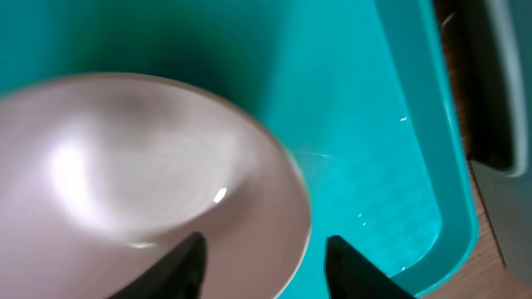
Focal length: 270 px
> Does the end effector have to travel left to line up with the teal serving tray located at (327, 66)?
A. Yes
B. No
B
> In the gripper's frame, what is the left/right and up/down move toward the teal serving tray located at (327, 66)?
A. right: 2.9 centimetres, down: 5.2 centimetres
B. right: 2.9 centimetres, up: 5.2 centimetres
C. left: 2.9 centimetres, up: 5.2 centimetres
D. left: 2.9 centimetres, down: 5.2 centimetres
B
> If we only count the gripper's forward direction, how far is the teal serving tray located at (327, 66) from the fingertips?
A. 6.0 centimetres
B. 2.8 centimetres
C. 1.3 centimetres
A
